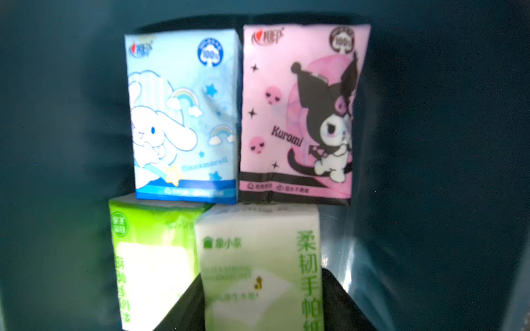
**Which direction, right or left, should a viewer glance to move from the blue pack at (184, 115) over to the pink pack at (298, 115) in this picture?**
right

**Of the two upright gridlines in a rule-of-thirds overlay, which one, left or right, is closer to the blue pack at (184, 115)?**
left

